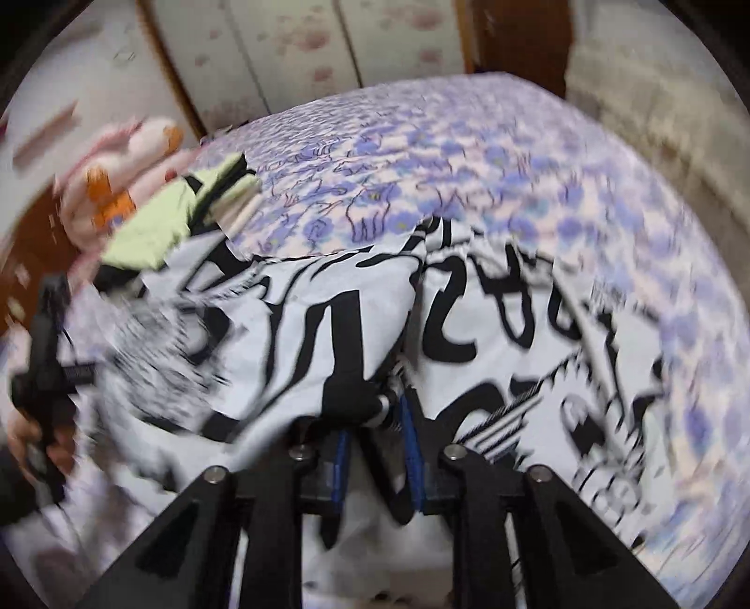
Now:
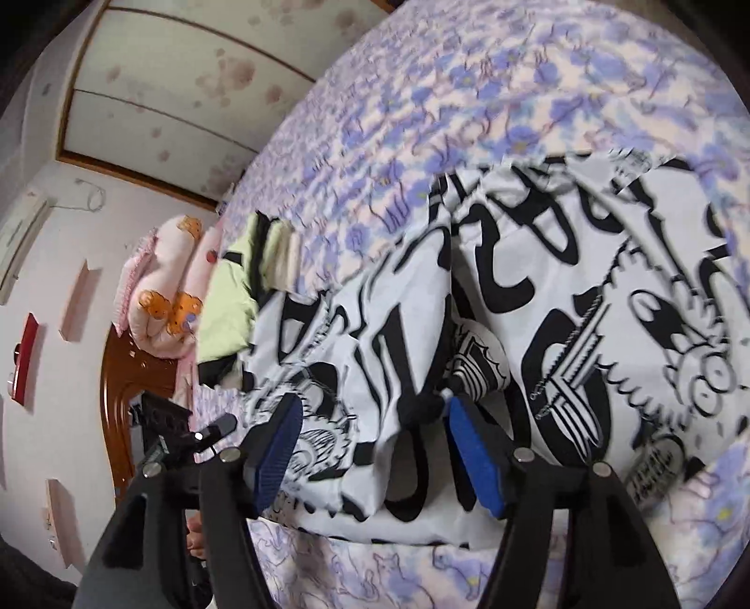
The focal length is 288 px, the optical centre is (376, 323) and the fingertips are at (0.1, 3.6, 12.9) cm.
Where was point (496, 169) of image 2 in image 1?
[489, 238]
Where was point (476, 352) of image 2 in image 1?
[404, 383]
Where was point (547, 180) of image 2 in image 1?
[530, 270]
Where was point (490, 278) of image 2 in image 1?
[438, 324]
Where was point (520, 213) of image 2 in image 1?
[491, 284]
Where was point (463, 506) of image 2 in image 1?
[323, 541]
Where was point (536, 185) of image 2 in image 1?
[520, 269]
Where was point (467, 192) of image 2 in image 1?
[451, 243]
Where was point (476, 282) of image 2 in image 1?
[423, 322]
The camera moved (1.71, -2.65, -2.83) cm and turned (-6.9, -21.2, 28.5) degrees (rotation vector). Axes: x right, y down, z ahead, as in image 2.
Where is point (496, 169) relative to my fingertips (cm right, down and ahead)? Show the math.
Same point in image 1: (489, 238)
Lens distortion: too large to triangulate
Depth ≈ 21.2 cm
Right of the camera ≈ 10.6 cm
Down from the camera ≈ -13.6 cm
From the fingertips = (right, down, depth) - fingertips = (10.6, -13.6, 21.2) - (0.1, 3.6, 12.9) = (10.5, -17.2, 8.3) cm
Between the fingers? no
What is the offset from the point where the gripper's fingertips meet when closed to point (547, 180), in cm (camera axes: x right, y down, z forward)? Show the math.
Same point in image 1: (530, 270)
Lens distortion: too large to triangulate
Depth ≈ 18.4 cm
Right of the camera ≈ 14.1 cm
Down from the camera ≈ -11.7 cm
From the fingertips = (right, down, depth) - fingertips = (14.1, -11.7, 18.4) - (0.1, 3.6, 12.9) = (14.0, -15.3, 5.5) cm
Between the fingers? no
